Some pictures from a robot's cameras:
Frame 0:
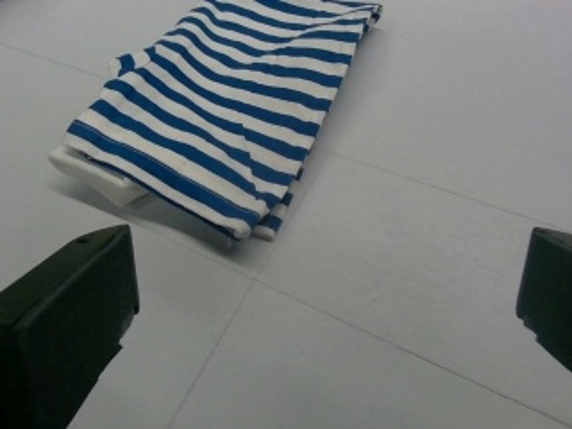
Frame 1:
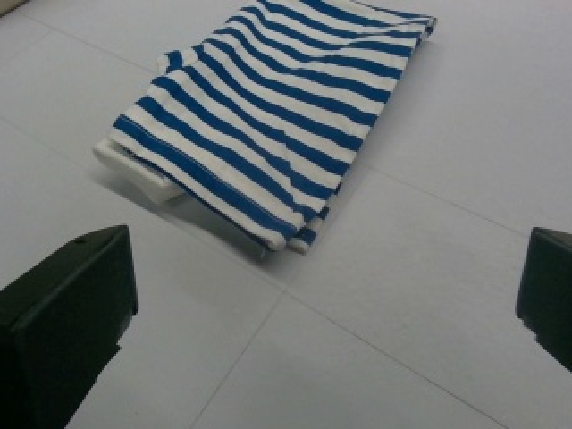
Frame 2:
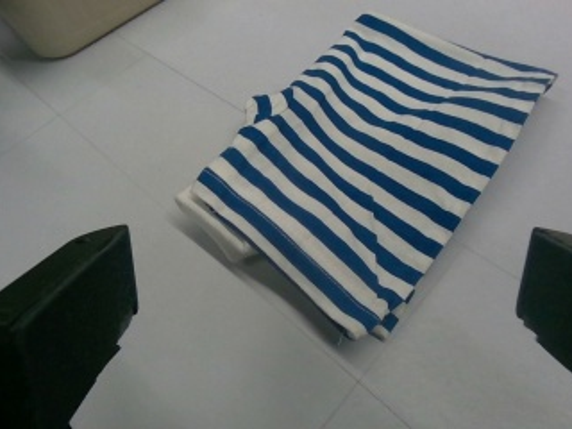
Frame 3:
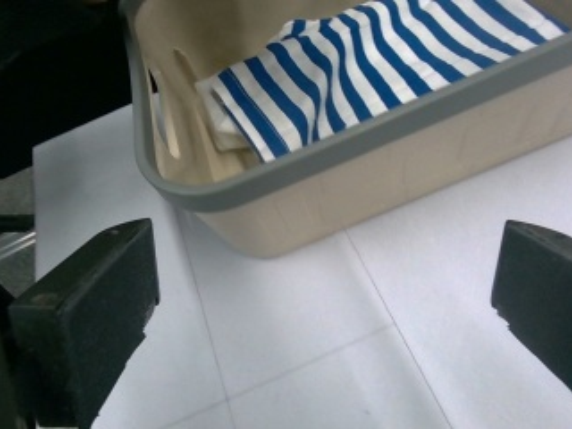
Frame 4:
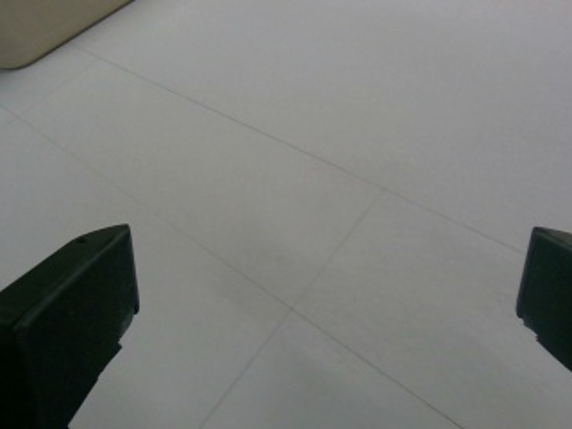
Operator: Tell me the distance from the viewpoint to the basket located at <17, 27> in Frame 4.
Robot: 35.2 centimeters
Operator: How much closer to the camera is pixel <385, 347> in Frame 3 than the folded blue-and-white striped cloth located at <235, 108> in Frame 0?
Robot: 5.9 centimeters
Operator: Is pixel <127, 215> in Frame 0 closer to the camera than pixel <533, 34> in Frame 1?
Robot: yes
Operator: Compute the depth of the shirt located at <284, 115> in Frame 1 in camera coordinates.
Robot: 24.2 centimeters
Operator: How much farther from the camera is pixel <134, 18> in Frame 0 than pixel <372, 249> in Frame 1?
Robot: 12.9 centimeters
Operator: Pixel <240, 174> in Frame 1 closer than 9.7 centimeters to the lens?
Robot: no
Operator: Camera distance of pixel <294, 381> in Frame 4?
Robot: 18.3 centimeters
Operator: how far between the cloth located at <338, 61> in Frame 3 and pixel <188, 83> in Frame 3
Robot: 11.6 centimeters
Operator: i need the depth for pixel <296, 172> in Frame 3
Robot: 14.8 centimeters
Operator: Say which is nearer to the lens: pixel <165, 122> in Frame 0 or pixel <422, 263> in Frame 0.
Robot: pixel <422, 263> in Frame 0
